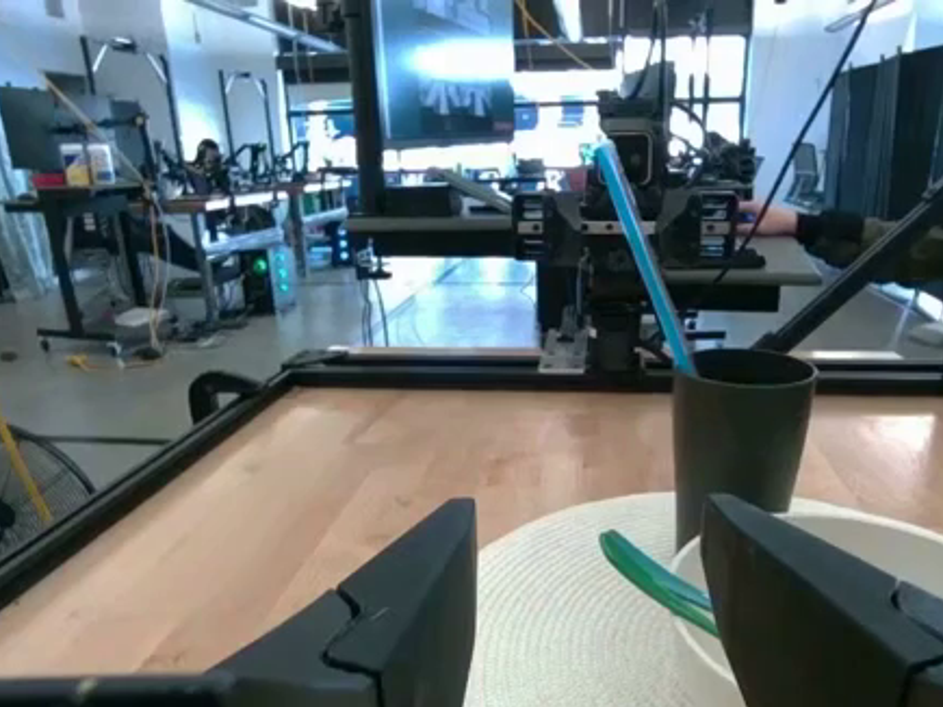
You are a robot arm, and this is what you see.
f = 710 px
**Question:** Please find the distance between the white bowl at x=915, y=554 and the gripper's fingertips. Report lengths in centimetres. Number only.
**Answer:** 28.6

**Question:** How deep is the woven placemat at x=579, y=705 relative to the fingertips, in the gripper's pointing direction? Report lengths in centimetres. Number only.
**Answer:** 16.0

**Question:** Is the cup at x=742, y=404 at a distance of less than 54 cm from the tips of the gripper fingers?
**Answer:** Yep

**Question:** Based on the wrist camera, what up or down move of the end effector aligns it with the woven placemat at x=579, y=705? Report lengths in centimetres.
**Answer:** 18.9 down

